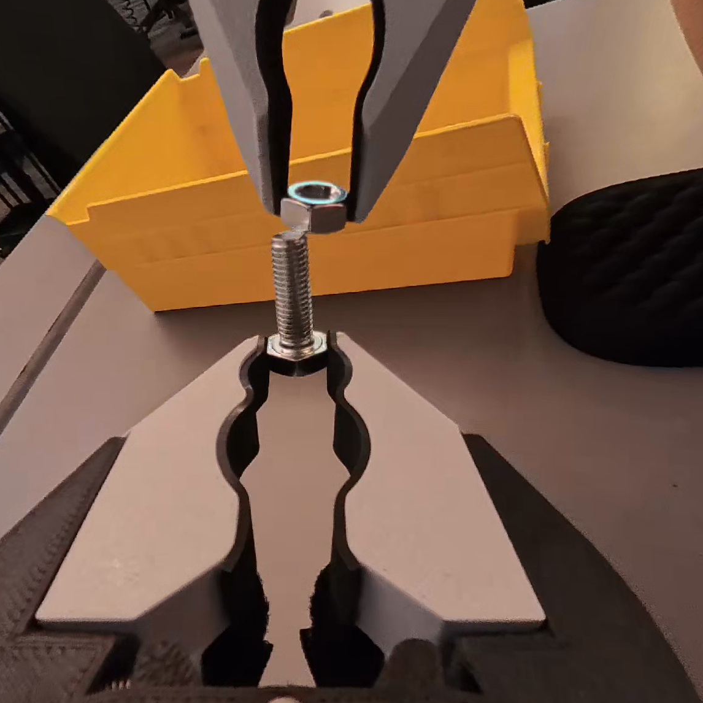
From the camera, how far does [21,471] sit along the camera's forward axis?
0.301 meters

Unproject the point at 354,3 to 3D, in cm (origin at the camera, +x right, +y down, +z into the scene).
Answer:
(-0.6, -57.2, 86.8)

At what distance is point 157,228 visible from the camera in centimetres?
30.2

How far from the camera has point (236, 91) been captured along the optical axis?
11.4 cm

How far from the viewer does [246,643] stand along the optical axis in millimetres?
199

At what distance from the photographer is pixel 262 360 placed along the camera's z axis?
0.123 m

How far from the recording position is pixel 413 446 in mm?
93

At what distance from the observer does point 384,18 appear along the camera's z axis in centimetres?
10.6

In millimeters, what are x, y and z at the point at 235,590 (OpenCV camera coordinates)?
(-18, 35, 69)

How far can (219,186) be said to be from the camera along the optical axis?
0.269m

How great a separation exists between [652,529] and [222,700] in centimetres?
19.9

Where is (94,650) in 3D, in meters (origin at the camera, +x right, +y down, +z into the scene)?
(-0.032, 0.037, 0.055)

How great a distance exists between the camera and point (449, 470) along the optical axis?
8.8 cm
